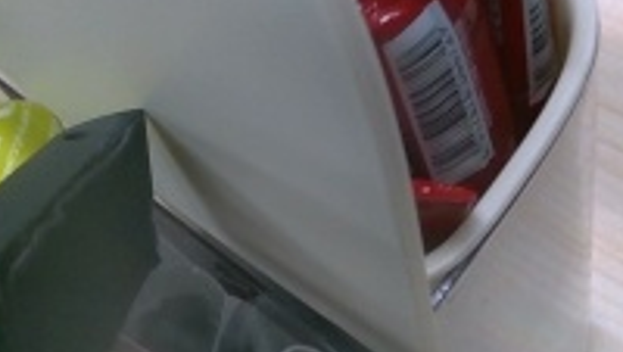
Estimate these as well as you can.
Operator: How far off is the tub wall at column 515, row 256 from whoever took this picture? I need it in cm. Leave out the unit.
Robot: 10.8
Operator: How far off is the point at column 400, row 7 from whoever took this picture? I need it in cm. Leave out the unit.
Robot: 9.3
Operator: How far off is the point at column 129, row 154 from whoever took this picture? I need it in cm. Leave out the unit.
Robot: 8.7
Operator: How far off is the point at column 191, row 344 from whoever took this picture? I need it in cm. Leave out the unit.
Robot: 13.1
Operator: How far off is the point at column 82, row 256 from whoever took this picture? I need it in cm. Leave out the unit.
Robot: 7.9
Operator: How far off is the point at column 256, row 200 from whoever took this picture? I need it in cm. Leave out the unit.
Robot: 9.8
